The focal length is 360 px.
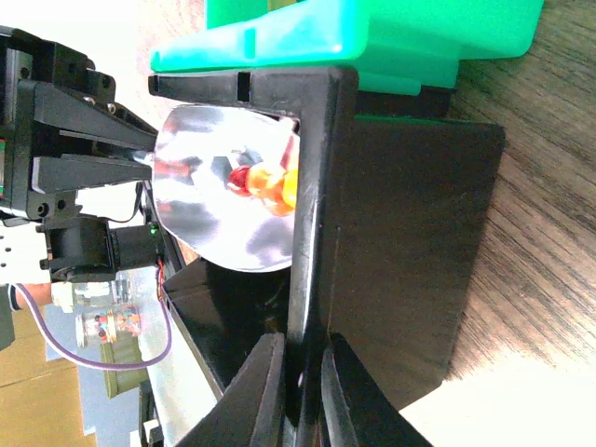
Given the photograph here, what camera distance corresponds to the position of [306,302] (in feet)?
0.239

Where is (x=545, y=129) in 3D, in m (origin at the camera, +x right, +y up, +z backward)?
(0.072, 0.027, -0.104)

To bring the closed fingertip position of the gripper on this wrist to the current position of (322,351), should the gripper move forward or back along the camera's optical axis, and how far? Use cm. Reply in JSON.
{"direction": "back", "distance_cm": 1.8}

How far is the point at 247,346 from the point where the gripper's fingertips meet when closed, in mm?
70

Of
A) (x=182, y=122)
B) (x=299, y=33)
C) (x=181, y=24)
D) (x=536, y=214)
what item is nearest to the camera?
(x=299, y=33)

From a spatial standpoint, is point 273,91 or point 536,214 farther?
point 536,214

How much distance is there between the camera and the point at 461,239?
0.358 feet

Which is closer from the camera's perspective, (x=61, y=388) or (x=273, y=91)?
(x=273, y=91)

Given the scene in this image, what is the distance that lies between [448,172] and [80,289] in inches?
38.85

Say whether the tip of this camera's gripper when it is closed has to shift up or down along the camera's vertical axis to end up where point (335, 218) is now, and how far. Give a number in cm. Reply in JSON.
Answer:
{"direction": "up", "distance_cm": 3.5}

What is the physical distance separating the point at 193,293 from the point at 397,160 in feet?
0.485

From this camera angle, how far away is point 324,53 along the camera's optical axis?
6.4cm

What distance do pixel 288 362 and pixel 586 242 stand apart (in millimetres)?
87

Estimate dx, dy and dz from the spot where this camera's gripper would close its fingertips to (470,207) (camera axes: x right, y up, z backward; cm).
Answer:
(5.0, 3.9, -1.1)

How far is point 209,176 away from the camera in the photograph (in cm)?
15.6

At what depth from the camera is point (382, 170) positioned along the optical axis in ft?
0.265

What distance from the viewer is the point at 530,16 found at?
95 millimetres

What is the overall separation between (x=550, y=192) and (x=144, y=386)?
0.995 m

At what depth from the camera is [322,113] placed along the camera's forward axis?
0.213 feet

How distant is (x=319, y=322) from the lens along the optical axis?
0.074m

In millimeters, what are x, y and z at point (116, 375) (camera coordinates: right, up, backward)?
(-530, -450, -1064)

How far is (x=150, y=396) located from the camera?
89.2 centimetres

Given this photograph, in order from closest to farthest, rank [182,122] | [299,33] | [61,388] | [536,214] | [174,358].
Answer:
[299,33] < [536,214] < [182,122] < [174,358] < [61,388]

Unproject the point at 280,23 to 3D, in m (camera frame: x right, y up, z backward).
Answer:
(-0.003, 0.040, -0.073)

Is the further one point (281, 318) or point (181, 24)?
point (181, 24)

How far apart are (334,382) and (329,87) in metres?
0.053

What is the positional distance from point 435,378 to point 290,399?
75 millimetres
